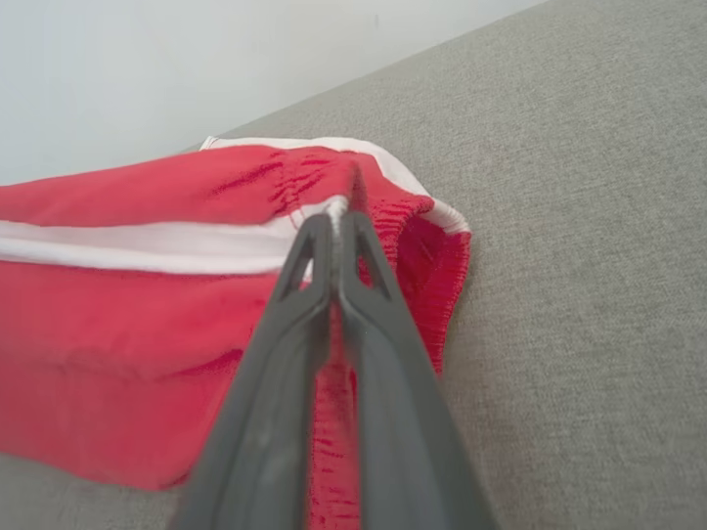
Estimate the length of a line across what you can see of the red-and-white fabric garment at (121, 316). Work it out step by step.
Actual size: about 13.6 cm
Edges: (94, 172), (154, 488)
Apparent size = sqrt((154 - 94)^2 + (488 - 172)^2) = 322 px
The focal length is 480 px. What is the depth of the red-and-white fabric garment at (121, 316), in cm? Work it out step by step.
Distance from the camera = focal length * actual size / apparent size = 480 * 13.6 / 322 = 20.3 cm
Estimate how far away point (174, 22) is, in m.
0.628
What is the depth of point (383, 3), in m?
0.577
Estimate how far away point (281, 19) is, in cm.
60.6
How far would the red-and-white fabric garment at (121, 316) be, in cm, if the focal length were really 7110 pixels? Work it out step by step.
Distance from the camera = focal length * actual size / apparent size = 7110 * 13.6 / 322 = 300.3 cm
